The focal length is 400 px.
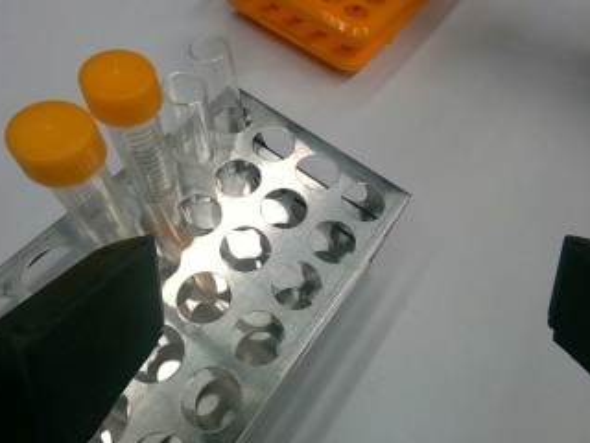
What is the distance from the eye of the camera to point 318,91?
0.974 ft

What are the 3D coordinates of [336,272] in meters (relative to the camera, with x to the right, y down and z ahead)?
(0.016, 0.019, 0.151)

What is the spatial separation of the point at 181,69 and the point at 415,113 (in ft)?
0.57

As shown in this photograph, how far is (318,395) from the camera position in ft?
0.65

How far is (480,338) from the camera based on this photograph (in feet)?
0.72

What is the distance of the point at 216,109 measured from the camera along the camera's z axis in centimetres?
17.1

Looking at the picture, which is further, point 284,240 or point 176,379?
point 284,240

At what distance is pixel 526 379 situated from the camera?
21.1 centimetres

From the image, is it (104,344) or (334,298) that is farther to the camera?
(334,298)

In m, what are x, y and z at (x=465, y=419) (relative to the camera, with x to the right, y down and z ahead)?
(0.087, 0.102, 0.199)

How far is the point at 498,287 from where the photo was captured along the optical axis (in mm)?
236

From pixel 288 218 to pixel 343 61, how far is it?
0.17 m

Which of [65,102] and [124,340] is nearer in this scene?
[124,340]

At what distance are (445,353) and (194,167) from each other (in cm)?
16.3

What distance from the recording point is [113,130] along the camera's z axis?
0.12 meters

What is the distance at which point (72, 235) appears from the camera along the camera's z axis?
0.15 m

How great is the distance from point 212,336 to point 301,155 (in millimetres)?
83
